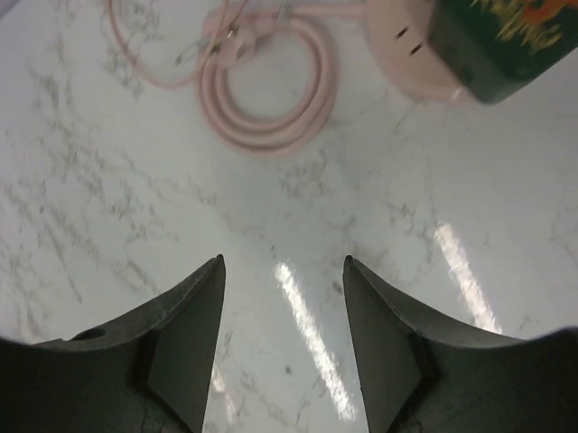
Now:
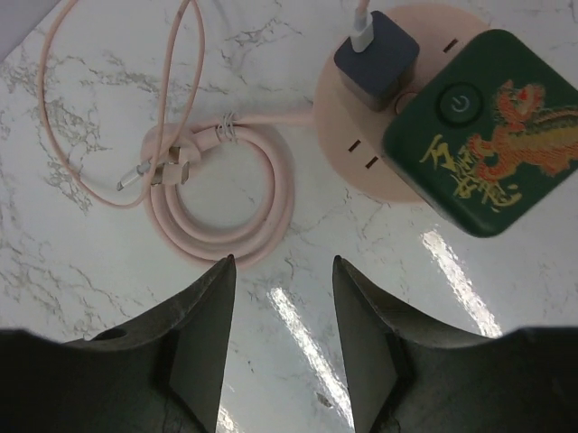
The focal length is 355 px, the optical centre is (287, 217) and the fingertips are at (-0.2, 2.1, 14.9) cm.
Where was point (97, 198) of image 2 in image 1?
[150, 80]
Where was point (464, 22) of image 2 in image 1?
out of view
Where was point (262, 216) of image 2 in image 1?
[303, 107]
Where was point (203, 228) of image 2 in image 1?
[245, 116]
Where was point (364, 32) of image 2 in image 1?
out of view
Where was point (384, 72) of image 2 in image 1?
out of view
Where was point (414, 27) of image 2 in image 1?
out of view
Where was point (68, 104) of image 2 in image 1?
out of view
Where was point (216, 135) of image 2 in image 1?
[272, 21]
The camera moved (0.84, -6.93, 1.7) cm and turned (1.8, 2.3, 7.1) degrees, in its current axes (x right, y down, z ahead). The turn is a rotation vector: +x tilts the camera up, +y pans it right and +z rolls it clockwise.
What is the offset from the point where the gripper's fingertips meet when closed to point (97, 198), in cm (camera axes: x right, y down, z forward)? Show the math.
In image 1: (150, 80)
Lens distortion: small
Corrected for the turn = (150, 80) rotated by (-1.8, -2.3, -7.1) degrees = (120, 109)
Parallax in y = 109 − 198 = -89 px
Pixels from centre = 109 − 217 = -108 px
Depth = (focal length × move down − pixels from centre × move ahead) / parallax = (355 × (-6.93) − (-108) × 1.7) / (-89) = (-2460.15 − (-183.6)) / (-89) = -2276.55 / (-89) = 25.6 cm
Right of the camera = (x − centre x) × depth / focal length = (97 − 287) × 25.6 / 355 = -13.7 cm
Down from the camera = (y − centre y) × depth / focal length = (198 − 217) × 25.6 / 355 = -1.4 cm
From the fingertips = (right, down, depth) − fingertips = (-13.7, -1.4, 25.6) − (-0.2, 2.1, 14.9) = (-13.5, -3.5, 10.7) cm
Between the fingers? no
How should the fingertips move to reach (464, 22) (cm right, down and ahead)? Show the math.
In image 1: out of view, so can't triangulate
Depth ≈ 17.1 cm
Right of the camera ≈ 8.7 cm
Down from the camera ≈ -9.6 cm
From the fingertips = (right, down, depth) − fingertips = (8.7, -9.6, 17.1) − (-0.2, 2.1, 14.9) = (8.9, -11.7, 2.2) cm
Between the fingers? no
